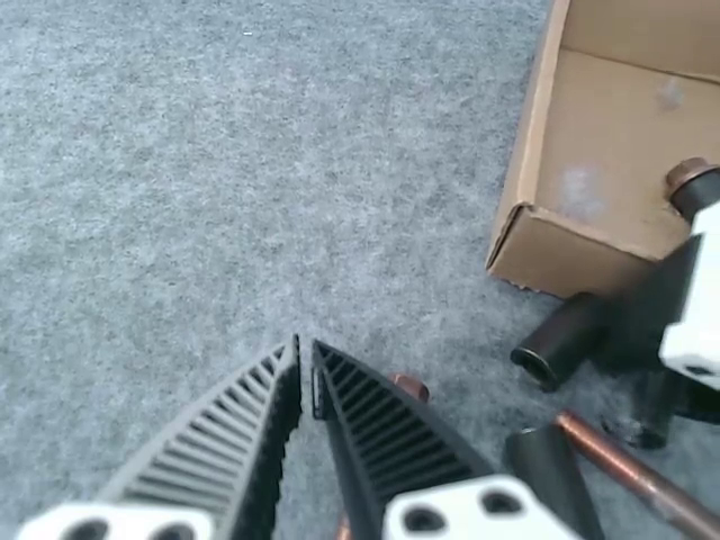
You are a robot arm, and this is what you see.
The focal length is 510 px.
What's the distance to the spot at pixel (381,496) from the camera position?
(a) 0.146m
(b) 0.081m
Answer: b
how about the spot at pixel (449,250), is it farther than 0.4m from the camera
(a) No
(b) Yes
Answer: a
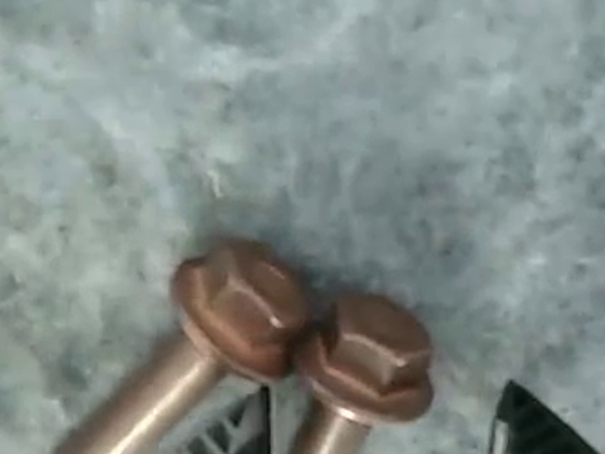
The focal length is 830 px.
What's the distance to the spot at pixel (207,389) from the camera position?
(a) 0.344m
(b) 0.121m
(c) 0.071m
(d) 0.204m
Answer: b
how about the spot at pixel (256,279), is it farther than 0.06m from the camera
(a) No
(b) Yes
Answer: b
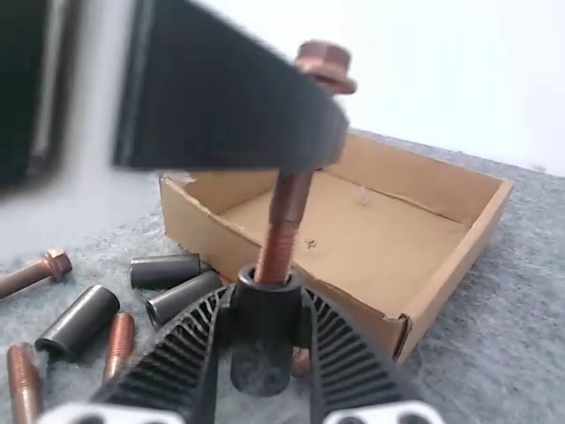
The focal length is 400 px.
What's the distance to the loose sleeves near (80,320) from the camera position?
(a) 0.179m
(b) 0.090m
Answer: a
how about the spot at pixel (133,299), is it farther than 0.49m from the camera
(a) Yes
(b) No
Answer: b
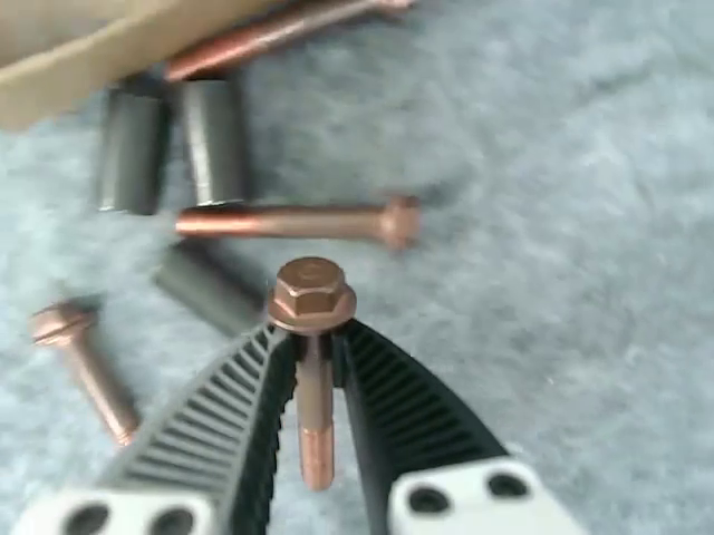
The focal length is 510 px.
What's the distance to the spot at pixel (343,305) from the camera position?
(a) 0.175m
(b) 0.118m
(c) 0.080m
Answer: b
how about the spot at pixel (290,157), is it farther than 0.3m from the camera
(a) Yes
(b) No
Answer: b
